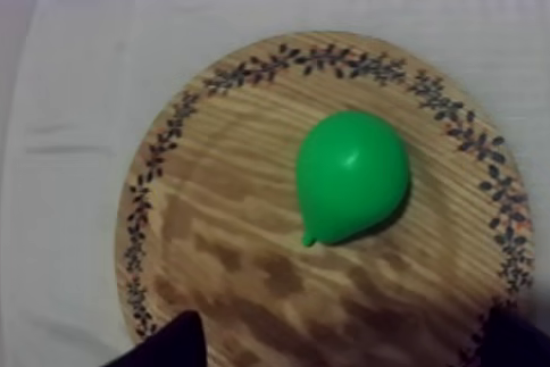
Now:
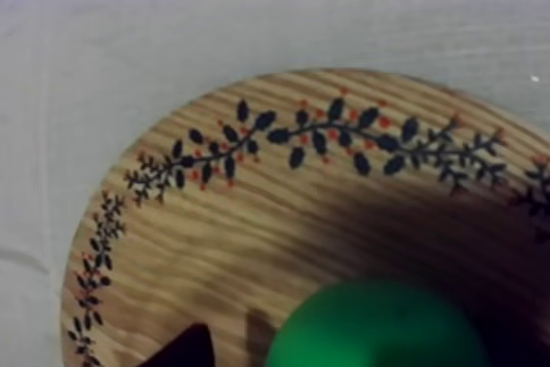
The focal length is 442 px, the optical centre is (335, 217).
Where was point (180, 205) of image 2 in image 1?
[237, 95]
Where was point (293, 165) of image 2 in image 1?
[306, 74]
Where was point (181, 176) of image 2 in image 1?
[241, 80]
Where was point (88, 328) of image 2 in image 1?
[148, 181]
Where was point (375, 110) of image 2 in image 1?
[348, 50]
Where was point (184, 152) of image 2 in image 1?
[246, 68]
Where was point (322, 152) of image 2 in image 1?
[321, 68]
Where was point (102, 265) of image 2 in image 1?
[173, 135]
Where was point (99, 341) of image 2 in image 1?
[155, 189]
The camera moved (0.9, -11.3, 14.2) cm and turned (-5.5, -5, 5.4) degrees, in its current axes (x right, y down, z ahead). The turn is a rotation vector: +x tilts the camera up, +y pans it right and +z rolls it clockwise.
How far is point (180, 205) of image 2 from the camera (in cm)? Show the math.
Match in image 1: (237, 95)
Lens distortion: too large to triangulate
Depth by eye ≈ 17.8 cm
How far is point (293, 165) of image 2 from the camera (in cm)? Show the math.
Match in image 1: (306, 74)
Lens distortion: too large to triangulate
Depth by eye ≈ 15.6 cm
